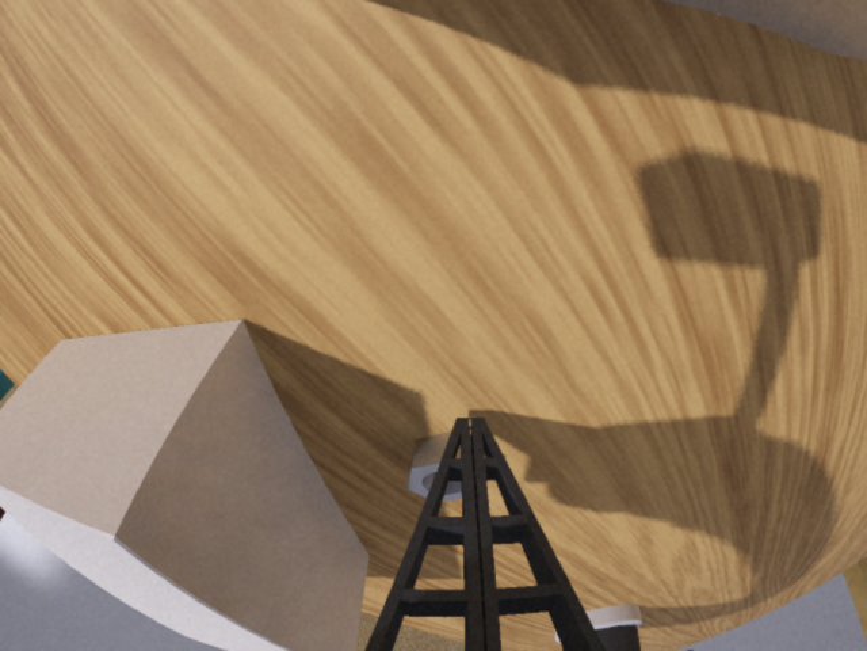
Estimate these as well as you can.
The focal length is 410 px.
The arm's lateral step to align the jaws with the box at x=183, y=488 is 3 in to the left.
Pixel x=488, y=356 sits 1 in from the gripper's fingertips.
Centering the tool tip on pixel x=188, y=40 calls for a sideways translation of 3 in to the left.
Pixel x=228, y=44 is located 5 in from the end effector's fingertips.
